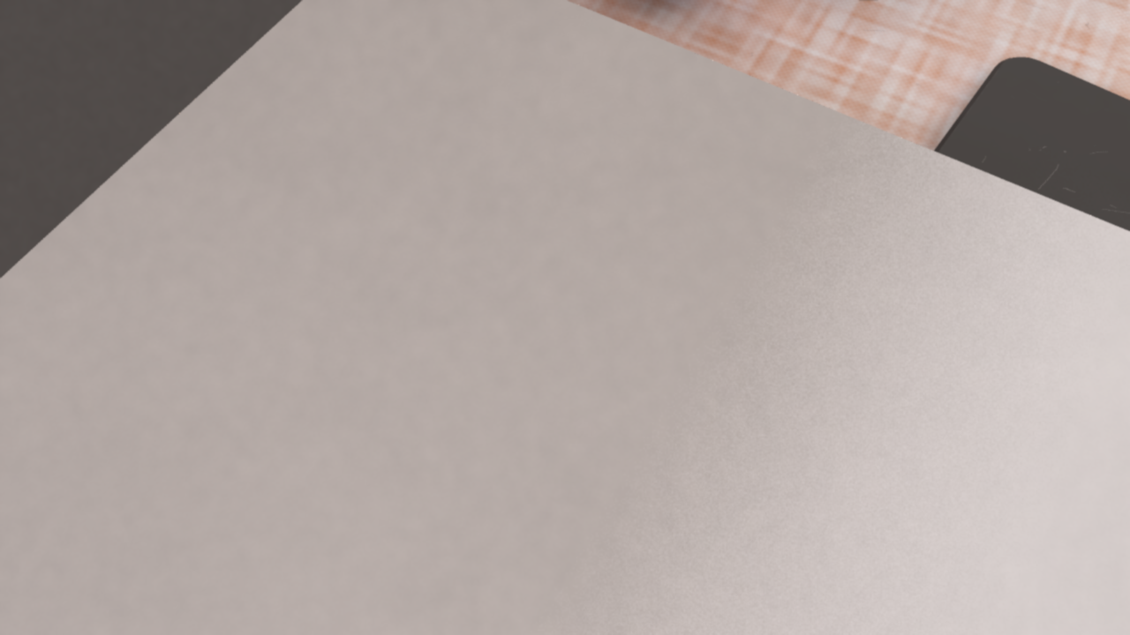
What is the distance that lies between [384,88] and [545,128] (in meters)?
0.043

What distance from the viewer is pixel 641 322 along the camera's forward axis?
23.2 centimetres

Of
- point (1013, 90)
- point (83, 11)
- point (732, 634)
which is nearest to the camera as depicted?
point (732, 634)

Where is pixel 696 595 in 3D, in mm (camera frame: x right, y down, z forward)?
(25, 52, 200)

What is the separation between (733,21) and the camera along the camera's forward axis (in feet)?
1.156

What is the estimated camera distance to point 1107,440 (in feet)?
0.706

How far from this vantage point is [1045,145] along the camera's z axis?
311 mm

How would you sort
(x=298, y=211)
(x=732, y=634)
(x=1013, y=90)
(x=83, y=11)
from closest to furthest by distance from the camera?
(x=732, y=634)
(x=298, y=211)
(x=1013, y=90)
(x=83, y=11)

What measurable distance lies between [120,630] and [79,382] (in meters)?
0.057

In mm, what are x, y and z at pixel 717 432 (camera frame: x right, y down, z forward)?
(31, 24, 218)

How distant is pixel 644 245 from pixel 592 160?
28 millimetres

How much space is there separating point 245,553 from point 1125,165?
260mm

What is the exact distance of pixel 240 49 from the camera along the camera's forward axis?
613mm

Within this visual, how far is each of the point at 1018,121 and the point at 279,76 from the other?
212 millimetres

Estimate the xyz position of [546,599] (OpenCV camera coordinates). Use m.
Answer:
(-0.003, 0.053, 0.200)

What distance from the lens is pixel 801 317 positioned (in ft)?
0.762

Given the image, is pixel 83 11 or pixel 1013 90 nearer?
pixel 1013 90

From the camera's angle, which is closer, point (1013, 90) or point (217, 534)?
point (217, 534)

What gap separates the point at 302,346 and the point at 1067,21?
0.273 metres

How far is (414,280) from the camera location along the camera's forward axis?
0.239m

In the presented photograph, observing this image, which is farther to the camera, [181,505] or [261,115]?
[261,115]

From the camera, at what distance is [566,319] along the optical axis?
23.3 centimetres

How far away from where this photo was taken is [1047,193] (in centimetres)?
30.1
